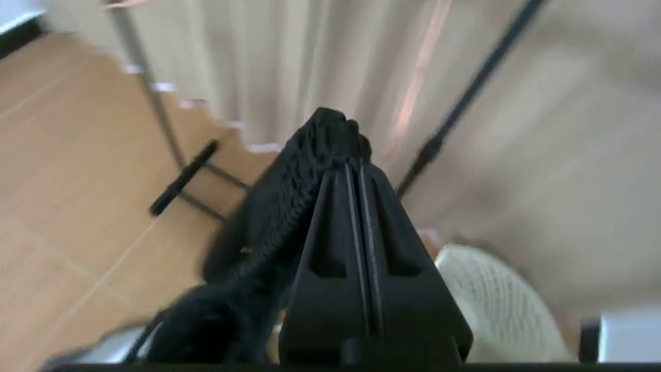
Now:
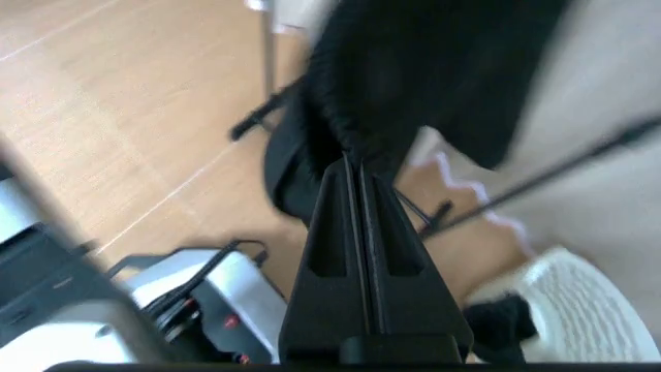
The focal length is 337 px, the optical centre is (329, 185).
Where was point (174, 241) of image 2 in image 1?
[104, 329]
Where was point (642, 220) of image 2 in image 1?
[505, 207]
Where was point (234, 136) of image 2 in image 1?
[156, 212]
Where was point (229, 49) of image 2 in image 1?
[138, 132]
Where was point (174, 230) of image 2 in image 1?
[105, 320]
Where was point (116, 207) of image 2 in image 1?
[38, 311]
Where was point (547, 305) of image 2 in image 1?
[469, 297]
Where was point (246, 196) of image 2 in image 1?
[175, 268]
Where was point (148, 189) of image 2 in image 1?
[72, 285]
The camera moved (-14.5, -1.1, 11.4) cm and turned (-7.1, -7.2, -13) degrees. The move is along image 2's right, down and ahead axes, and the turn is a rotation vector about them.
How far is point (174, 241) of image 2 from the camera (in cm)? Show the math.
Match in image 1: (104, 329)
Lens distortion: small
With the camera's turn undone = (104, 329) rotated by (7.1, 7.2, 13) degrees = (148, 230)
Parallax in x = 148 - 174 = -26 px
Pixels from centre = 148 - 329 = -181 px
Depth = (focal length * move right - pixels from centre * move ahead) / parallax = (337 * (-14.5) - (-181) * 11.4) / (-26) = (-4886.5 - (-2063.4)) / (-26) = -2823.1 / (-26) = 108.6 cm
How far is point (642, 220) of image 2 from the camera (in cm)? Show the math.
Match in image 1: (505, 207)
Lens distortion: small
With the camera's turn undone = (505, 207) rotated by (7.1, 7.2, 13) degrees = (555, 212)
Parallax in x = 555 - 642 = -87 px
Pixels from centre = 555 - 329 = 226 px
Depth = (focal length * move right - pixels from centre * move ahead) / parallax = (337 * (-14.5) - 226 * 11.4) / (-87) = (-4886.5 - 2576.4) / (-87) = -7462.9 / (-87) = 85.8 cm
